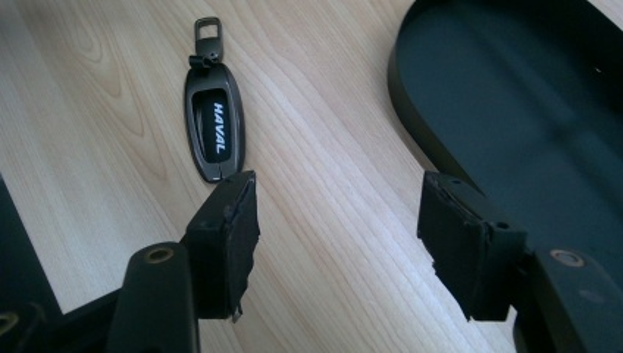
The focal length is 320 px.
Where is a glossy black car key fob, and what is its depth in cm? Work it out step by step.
Position in the image: (213, 102)
Edge pixels: (186, 103), (238, 96)
Size in pixels = sqrt((238 - 186)^2 + (103 - 96)^2) = 52 px
Actual size ≈ 3.7 cm
Distance from the camera = focal length * actual size / size in pixels = 320 * 3.7 / 52 = 22.8 cm
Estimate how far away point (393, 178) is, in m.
0.228
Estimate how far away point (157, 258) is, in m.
0.066
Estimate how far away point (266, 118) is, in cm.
24.0
